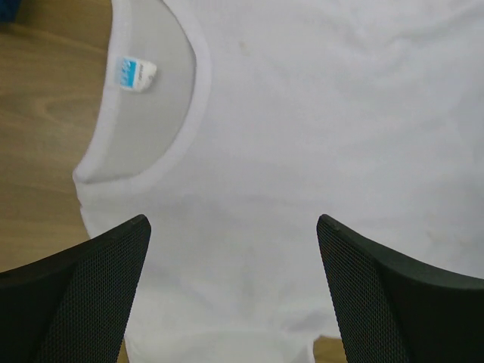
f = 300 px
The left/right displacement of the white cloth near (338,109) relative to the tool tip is 98 mm right.
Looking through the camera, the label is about 241 mm away.
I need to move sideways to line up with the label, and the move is 81 mm left.
